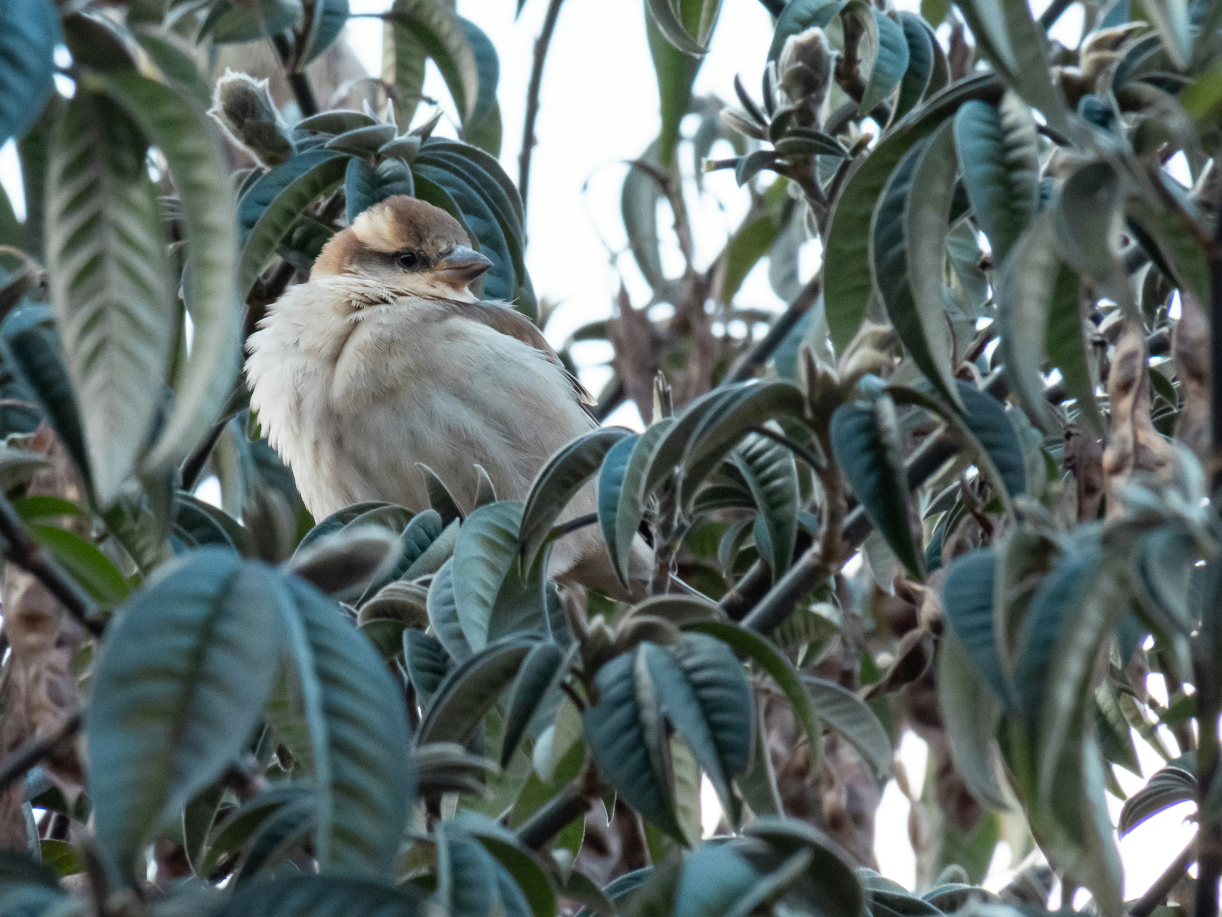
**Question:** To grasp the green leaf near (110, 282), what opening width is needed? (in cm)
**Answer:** Looks like 2.2 centimetres.

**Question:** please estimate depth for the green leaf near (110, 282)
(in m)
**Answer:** I'd estimate 0.386 metres.

